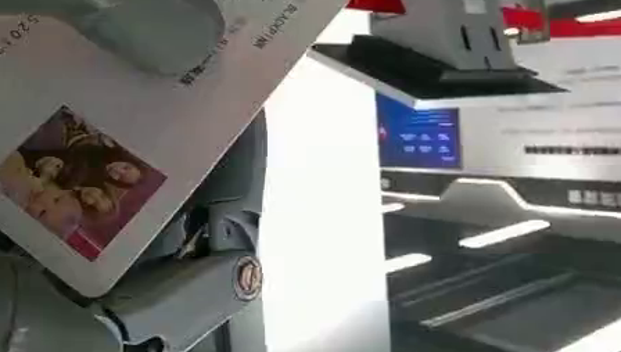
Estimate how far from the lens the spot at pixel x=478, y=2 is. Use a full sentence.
The spot at pixel x=478, y=2 lies at roughly 117.2 cm from the camera.
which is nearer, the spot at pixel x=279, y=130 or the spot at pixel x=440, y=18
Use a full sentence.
Between the spot at pixel x=440, y=18 and the spot at pixel x=279, y=130, the nearer to the camera turns out to be the spot at pixel x=440, y=18.
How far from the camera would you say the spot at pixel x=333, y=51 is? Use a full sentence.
From where the picture was taken, the spot at pixel x=333, y=51 is about 115.4 cm away.
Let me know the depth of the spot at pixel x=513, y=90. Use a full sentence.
The distance between the lens and the spot at pixel x=513, y=90 is 114.8 cm.
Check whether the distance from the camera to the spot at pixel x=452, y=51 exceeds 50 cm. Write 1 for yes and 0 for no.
1
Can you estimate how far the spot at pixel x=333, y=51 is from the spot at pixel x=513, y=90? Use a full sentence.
In the real scene, the spot at pixel x=513, y=90 and the spot at pixel x=333, y=51 are separated by 32.9 cm, point to point.
